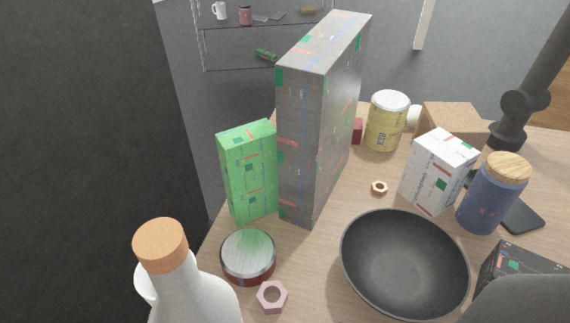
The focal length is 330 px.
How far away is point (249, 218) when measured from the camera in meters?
0.563

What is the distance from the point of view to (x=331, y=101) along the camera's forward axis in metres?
0.422

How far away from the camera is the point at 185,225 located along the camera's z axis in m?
1.239

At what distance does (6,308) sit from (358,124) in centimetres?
75.6

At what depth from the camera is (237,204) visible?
20.73 inches

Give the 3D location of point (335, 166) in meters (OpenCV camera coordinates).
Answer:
(0.086, 0.008, 0.576)

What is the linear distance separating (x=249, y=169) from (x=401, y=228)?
260 millimetres

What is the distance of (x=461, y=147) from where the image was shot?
525 millimetres

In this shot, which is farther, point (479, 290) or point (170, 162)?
point (170, 162)

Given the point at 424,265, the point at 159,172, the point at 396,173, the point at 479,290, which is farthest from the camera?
the point at 159,172

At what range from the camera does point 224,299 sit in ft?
0.878

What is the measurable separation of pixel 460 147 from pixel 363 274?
24.7 centimetres

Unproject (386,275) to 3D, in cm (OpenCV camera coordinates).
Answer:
(15.0, 16.8, 50.1)

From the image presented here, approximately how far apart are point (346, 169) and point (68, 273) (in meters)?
0.648

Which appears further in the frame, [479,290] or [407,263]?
[407,263]

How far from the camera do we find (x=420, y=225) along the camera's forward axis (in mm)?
526

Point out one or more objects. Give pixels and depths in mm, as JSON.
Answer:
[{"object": "can", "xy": [248, 257], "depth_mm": 487}, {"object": "box", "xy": [249, 170], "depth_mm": 492}, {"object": "bowl", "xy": [404, 265], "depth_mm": 512}]

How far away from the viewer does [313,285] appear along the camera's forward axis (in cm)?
49.4
